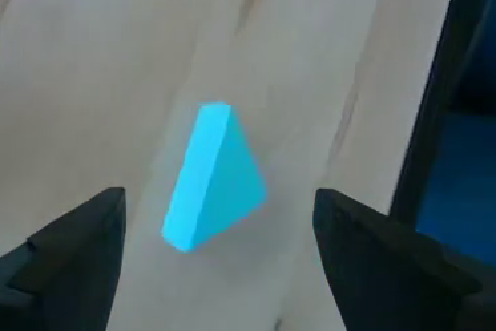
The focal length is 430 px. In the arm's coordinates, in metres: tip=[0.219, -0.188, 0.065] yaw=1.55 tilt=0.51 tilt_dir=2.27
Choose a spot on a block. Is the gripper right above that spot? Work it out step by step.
Block: pixel (212, 180)
Spot straight below the gripper: (130, 174)
Error right in the image ≈ 0.026 m
Error up in the image ≈ 0.000 m
Image right, in the arm's axes = (cos(yaw), sin(yaw)) = (cos(1.55), sin(1.55)) = (0.021, 1.000)
Image up, in the arm's axes = (-sin(yaw), cos(yaw)) = (-1.000, 0.021)
Move = error right · image right + error up · image up = 0.026 · (0.021, 1.000) + 0.000 · (-1.000, 0.021) = (0.001, 0.026) m
Goal = tip + move = (0.219, -0.188) + (0.001, 0.026) = (0.220, -0.162) m
Distance to move = √(0.001² + 0.026²) = 0.026 m
Lined up (within 0.02 m)? 0.026 ≥ 0.02, so no
